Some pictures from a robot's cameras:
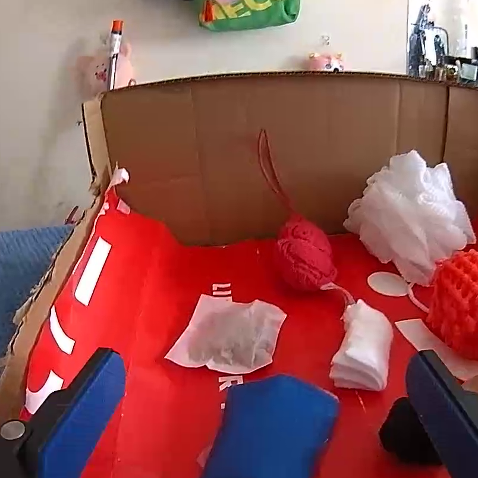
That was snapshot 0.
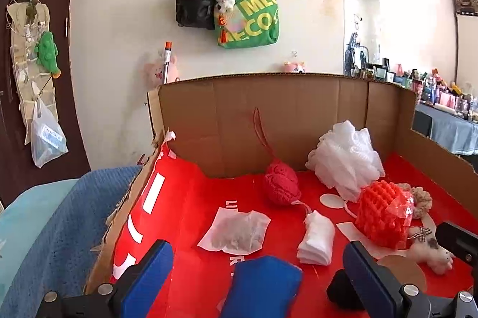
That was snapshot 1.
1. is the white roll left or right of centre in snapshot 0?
Right
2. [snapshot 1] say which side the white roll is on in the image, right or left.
Right
